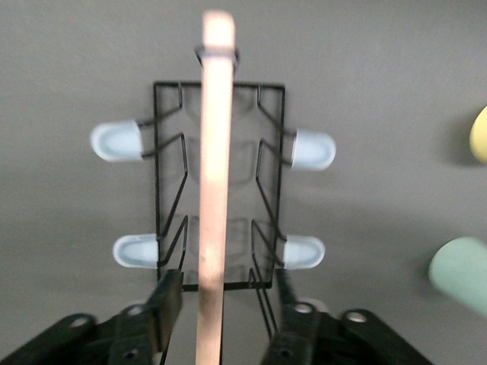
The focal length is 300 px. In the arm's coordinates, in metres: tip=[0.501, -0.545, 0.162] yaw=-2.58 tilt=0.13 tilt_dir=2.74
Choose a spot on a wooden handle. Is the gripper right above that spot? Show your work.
Wooden handle: at (218, 28)
Spot straight below the gripper: (227, 292)
Offset right in the picture ≈ 0.000 m
Offset up in the picture ≈ 0.139 m
Picture right, in the arm's axes = (cos(yaw), sin(yaw)) = (cos(-2.58), sin(-2.58)) = (-0.846, -0.533)
Picture up, in the arm's axes = (-sin(yaw), cos(yaw)) = (0.533, -0.846)
Move = offset right × picture right + offset up × picture up = 0.000 × (-0.846, -0.533) + 0.139 × (0.533, -0.846) = (0.074, -0.118) m
Target = tip + move = (0.501, -0.545) + (0.074, -0.118) = (0.575, -0.663) m
Length of the move = √(0.074² + (-0.118)²) = 0.139 m
Lined up (within 0.02 m)? 0.139 ≥ 0.02, so no
